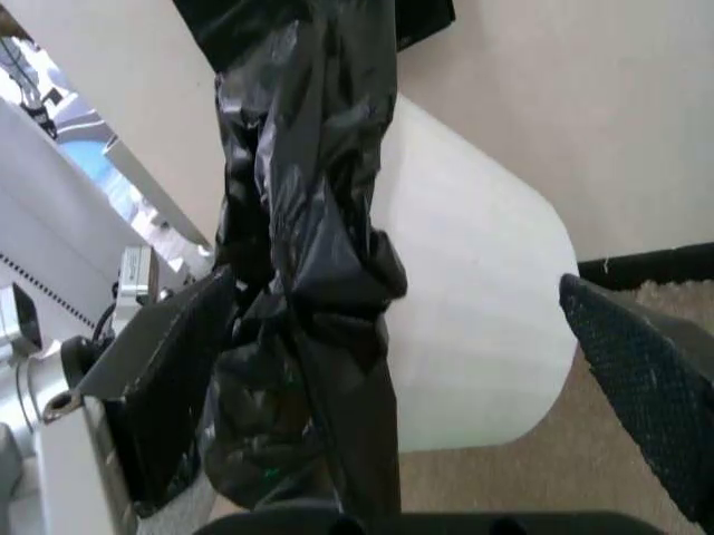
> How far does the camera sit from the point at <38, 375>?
28.9 centimeters
